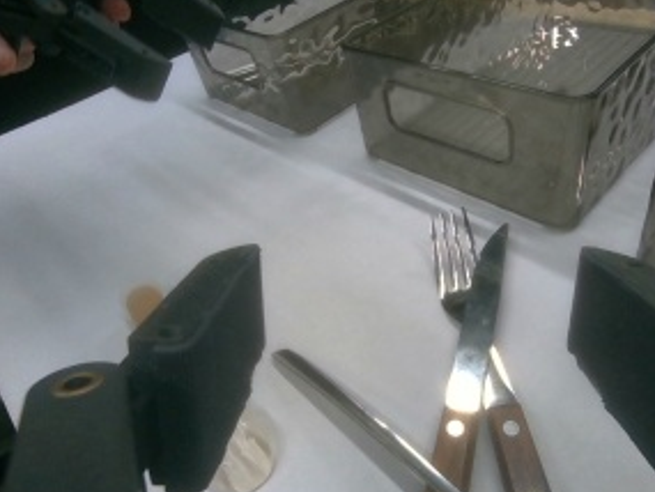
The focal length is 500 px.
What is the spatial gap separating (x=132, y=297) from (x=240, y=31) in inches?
7.90

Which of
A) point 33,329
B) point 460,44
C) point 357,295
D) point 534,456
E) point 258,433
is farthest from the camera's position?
point 460,44

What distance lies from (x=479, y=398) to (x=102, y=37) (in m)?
0.215

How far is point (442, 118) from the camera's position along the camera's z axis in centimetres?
27.2

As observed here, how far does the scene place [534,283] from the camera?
229mm

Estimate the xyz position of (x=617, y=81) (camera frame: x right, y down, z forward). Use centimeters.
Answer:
(12.6, -7.2, 20.6)

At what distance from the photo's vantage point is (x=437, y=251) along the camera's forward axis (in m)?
0.257

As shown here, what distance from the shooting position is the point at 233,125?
41.4 centimetres

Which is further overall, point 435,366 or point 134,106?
point 134,106

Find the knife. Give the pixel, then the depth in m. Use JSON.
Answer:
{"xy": [476, 313], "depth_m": 0.214}

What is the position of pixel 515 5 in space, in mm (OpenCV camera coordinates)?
(153, -195, 390)

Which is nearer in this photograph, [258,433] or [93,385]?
[93,385]

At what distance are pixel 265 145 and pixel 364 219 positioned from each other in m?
0.127

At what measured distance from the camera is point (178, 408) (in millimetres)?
70

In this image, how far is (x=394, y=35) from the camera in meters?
0.316

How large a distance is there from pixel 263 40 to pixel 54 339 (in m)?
0.220

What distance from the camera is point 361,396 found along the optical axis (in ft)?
0.681

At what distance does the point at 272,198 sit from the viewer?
0.327 meters
